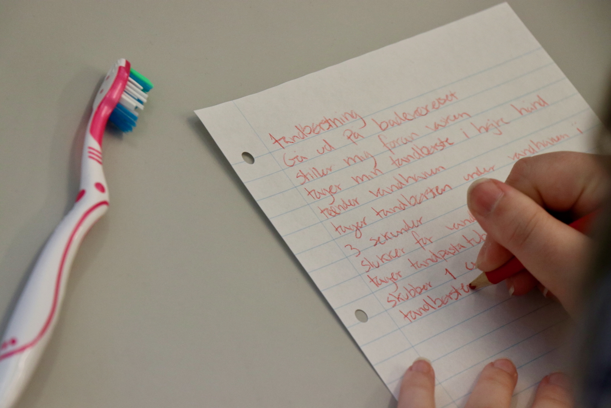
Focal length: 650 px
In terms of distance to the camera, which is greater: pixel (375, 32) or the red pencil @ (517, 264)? Pixel (375, 32)
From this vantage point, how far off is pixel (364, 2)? Approximately 42.4 centimetres
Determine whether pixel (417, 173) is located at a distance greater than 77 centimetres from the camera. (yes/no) No
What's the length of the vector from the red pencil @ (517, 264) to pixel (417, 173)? Approximately 7.7 centimetres
